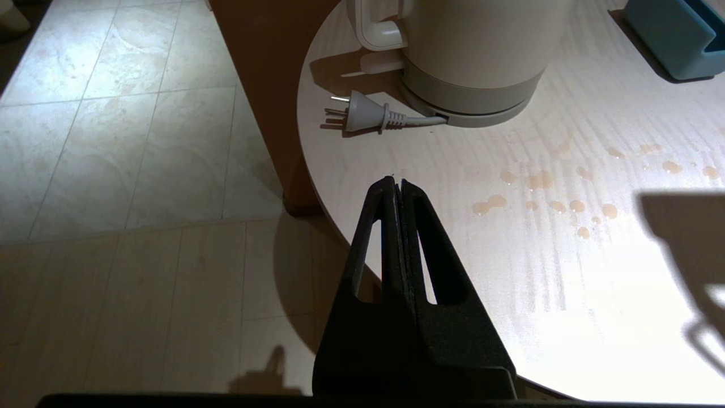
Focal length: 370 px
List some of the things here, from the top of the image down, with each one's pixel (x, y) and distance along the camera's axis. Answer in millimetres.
1. teal plastic container: [687, 37], 352 mm
2. beige electric kettle: [467, 63], 295 mm
3. gray power plug: [362, 113], 330 mm

